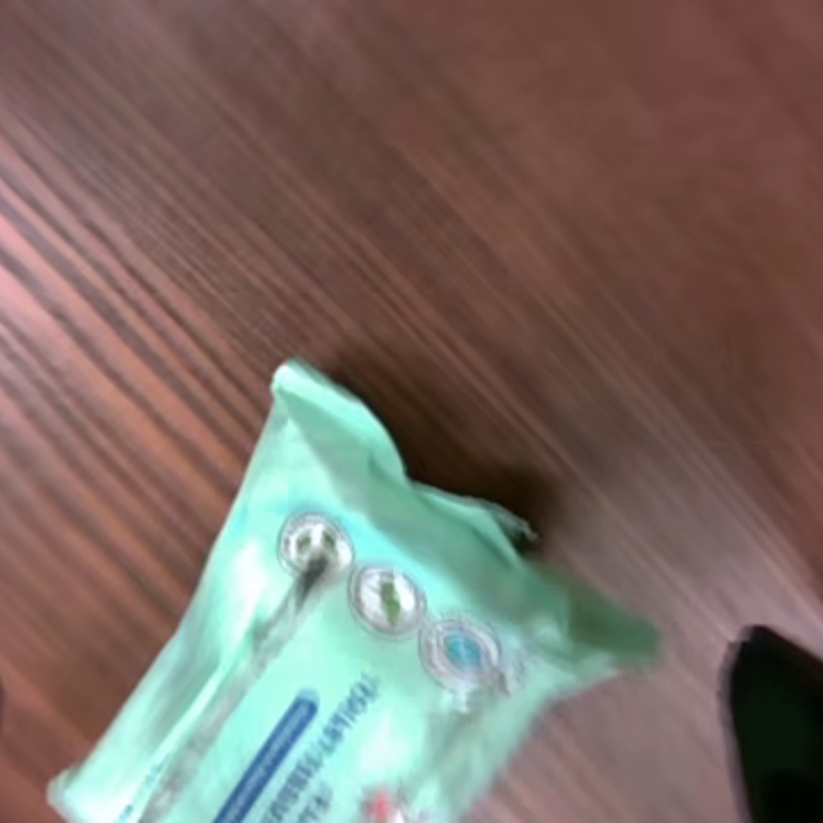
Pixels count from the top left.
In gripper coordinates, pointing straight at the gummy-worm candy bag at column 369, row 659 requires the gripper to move down.
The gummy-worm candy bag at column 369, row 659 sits 4.3 cm from the gripper's fingertips.
